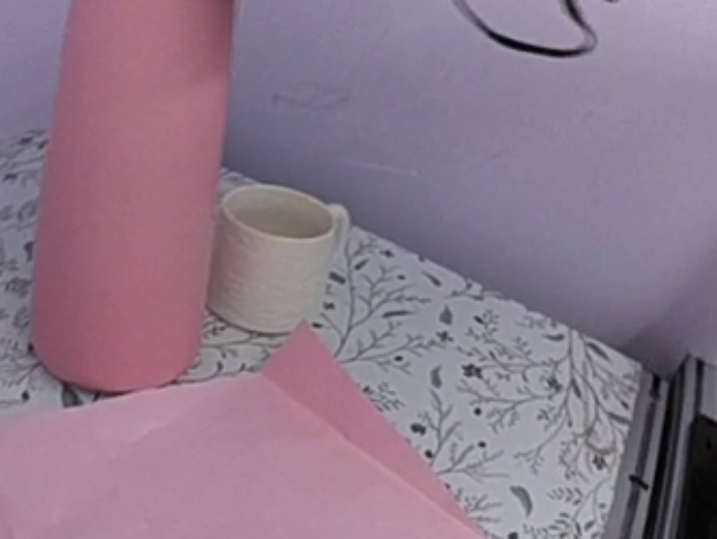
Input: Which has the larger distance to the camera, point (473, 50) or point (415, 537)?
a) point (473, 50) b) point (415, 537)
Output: a) point (473, 50)
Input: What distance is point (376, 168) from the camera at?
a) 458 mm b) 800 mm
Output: b) 800 mm
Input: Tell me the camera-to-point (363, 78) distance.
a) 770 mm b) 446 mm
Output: a) 770 mm
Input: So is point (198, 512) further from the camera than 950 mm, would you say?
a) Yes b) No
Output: b) No
